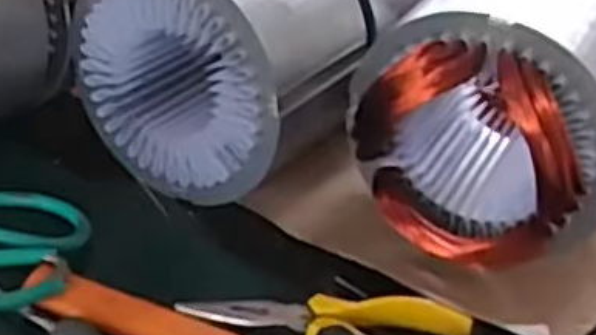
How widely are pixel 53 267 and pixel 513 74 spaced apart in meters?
0.263

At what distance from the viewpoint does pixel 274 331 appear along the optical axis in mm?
502

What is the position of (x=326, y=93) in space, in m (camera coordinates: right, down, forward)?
(0.017, -0.046, 0.586)

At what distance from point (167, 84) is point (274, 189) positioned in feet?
0.331

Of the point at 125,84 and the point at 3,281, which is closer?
the point at 3,281

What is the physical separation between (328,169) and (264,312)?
14.3cm

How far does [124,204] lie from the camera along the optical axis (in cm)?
59.9

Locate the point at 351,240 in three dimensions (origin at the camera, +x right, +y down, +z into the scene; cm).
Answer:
(3.2, 4.4, 58.6)

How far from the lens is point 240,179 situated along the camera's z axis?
57.3 centimetres

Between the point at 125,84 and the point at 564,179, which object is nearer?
the point at 564,179

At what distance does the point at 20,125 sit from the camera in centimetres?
63.0

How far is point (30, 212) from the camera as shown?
1.828 ft

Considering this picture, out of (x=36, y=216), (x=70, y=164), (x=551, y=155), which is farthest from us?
(x=70, y=164)

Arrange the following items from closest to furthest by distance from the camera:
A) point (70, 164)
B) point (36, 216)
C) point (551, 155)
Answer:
point (551, 155) → point (36, 216) → point (70, 164)

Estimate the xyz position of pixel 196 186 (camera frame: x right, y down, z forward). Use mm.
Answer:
(-63, 11, 593)

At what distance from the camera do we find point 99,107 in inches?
23.95

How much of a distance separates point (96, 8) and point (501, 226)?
0.274 meters

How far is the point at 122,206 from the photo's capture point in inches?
23.56

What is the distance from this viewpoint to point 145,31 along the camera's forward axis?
0.562m

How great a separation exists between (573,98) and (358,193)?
0.153 m

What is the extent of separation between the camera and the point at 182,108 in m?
0.571

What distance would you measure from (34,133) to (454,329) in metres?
0.301

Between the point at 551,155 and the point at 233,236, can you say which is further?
the point at 233,236
